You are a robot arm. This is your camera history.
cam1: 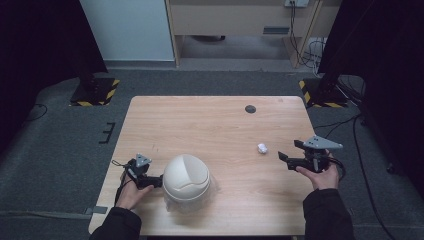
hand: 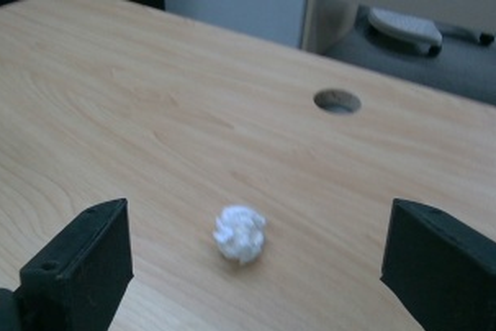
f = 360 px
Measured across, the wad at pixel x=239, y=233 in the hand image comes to 3.4 cm.
